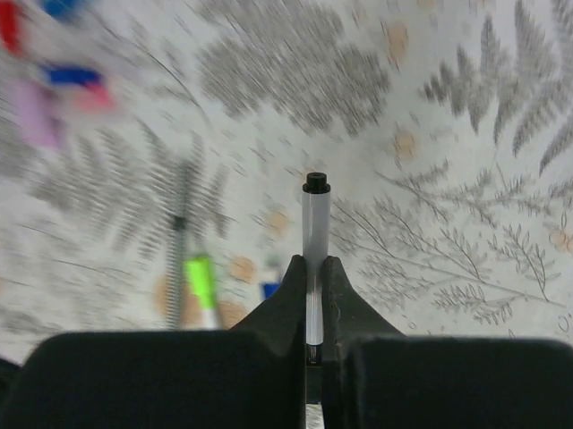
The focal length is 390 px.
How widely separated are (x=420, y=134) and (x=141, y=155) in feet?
0.602

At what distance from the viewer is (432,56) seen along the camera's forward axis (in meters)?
0.213

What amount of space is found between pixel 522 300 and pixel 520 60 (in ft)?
0.459

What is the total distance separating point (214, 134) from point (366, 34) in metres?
0.112

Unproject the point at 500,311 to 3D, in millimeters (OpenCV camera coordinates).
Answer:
(132, 60, 227)

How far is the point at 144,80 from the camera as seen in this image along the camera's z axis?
0.859 feet

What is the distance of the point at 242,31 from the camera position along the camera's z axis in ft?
0.785

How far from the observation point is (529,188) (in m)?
0.211

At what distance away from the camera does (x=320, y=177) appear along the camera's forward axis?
0.127m

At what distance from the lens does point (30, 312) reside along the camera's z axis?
324 millimetres

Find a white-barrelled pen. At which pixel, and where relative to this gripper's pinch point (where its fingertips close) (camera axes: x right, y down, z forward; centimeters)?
(315, 241), offset (-0.2, -1.1, -1.4)

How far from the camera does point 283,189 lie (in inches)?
9.85

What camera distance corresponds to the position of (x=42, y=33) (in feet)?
0.903

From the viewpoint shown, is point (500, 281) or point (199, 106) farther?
point (199, 106)

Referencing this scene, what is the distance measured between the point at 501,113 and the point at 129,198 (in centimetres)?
24.6

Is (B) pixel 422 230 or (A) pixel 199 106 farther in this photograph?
(A) pixel 199 106

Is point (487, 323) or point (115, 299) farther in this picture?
point (115, 299)

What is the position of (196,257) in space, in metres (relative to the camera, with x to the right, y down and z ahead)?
(-0.061, 0.030, 0.271)
